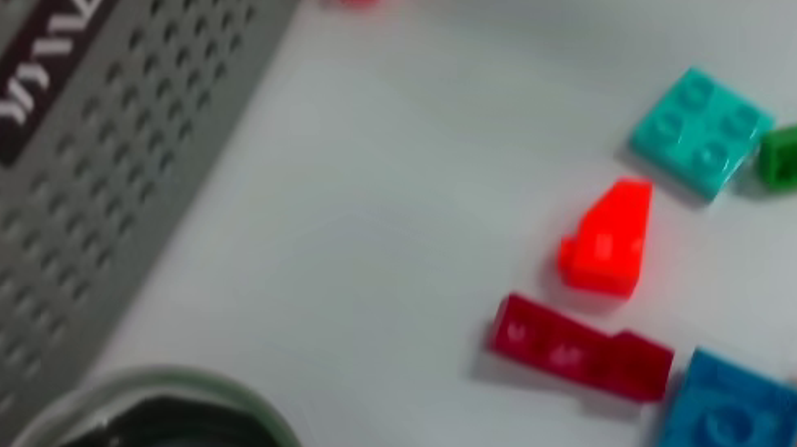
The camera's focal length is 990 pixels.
### Estimate the physical length of the dark red block from the picture. [cm] Format: JSON
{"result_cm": 4.9}

### How much jaw opening does the dark red block require (cm)? Format: JSON
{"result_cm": 1.6}

